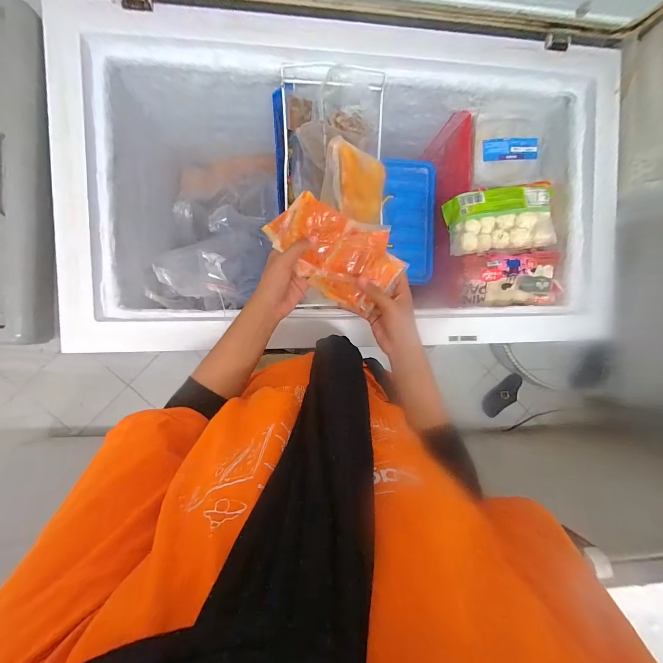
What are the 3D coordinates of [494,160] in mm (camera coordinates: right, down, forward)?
(391, -411, 692)

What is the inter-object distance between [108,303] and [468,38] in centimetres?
90.0

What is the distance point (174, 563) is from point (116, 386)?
138.5 centimetres

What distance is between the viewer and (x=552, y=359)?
1.466 m

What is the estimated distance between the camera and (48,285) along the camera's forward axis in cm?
50.8

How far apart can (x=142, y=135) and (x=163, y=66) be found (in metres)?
0.137

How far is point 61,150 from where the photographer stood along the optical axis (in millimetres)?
507

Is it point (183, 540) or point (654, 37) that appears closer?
point (183, 540)

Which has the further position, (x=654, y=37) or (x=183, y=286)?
(x=654, y=37)

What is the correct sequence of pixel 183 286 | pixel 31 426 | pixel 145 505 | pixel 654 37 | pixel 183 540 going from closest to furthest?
pixel 183 540 → pixel 145 505 → pixel 183 286 → pixel 654 37 → pixel 31 426

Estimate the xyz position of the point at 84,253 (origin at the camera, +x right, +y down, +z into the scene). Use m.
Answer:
(-0.439, -0.139, 0.513)

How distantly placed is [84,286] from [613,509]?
6.871ft

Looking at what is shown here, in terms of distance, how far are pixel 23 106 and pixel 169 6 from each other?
1.003 feet

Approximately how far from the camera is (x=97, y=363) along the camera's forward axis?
1245 mm

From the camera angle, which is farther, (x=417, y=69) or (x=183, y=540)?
(x=417, y=69)

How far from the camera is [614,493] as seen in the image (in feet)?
4.140

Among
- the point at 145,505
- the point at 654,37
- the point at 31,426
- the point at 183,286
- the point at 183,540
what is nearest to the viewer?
the point at 183,540

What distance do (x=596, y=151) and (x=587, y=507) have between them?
1613 mm

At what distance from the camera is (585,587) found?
0.763 ft

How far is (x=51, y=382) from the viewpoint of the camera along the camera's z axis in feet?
4.106

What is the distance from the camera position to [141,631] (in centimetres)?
13.3

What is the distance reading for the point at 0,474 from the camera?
3.564 feet

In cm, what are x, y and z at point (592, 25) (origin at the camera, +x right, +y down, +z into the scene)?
(48.4, -56.7, 53.4)
